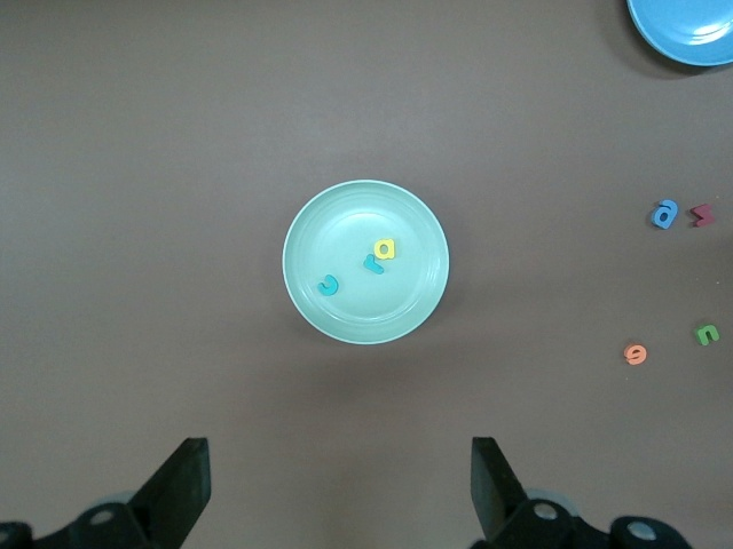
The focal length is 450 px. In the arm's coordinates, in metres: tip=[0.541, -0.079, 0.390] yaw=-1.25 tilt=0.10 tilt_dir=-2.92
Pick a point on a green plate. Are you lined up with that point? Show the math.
Green plate: at (335, 233)
Spot straight below the gripper: (364, 272)
Offset right in the image ≈ -0.036 m
Offset up in the image ≈ 0.048 m
Image right, in the arm's axes = (cos(yaw), sin(yaw)) = (cos(-1.25), sin(-1.25)) = (0.315, -0.949)
Image up, in the arm's axes = (-sin(yaw), cos(yaw)) = (0.949, 0.315)
Move = offset right * image right + offset up * image up = -0.036 * (0.315, -0.949) + 0.048 * (0.949, 0.315) = (0.034, 0.049) m
Target = tip + move = (0.541, -0.079) + (0.034, 0.049) = (0.575, -0.030) m
Length of the move = sqrt(0.034^2 + 0.049^2) = 0.060 m
Lined up (within 0.02 m)? 0.060 >= 0.02, so no
